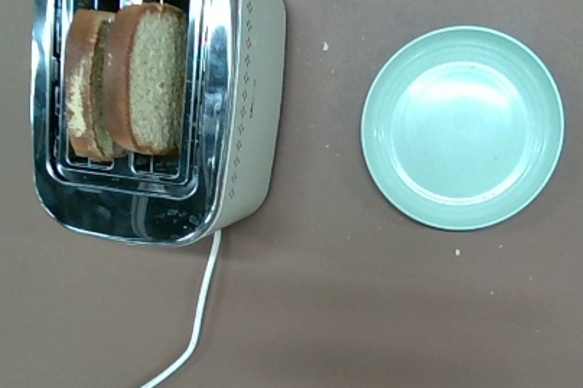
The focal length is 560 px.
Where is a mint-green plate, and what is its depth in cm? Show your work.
Pixel: (462, 118)
Endpoints: (463, 26), (463, 230)
Size in the image = 230 − 26 = 204 px
Physical size ≈ 19.9 cm
Depth = focal length × physical size / size in the image = 560 × 19.9 / 204 = 54.6 cm
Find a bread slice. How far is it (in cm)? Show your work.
Pixel: (145, 54)
Endpoints: (142, 151), (147, 4)
Size in the image = √((147 − 142)² + (151 − 4)²) = 147 px
Physical size ≈ 10.0 cm
Depth = focal length × physical size / size in the image = 560 × 10.0 / 147 = 38.1 cm
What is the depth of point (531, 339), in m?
0.610
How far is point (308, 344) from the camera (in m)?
0.631
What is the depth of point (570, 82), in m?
0.557
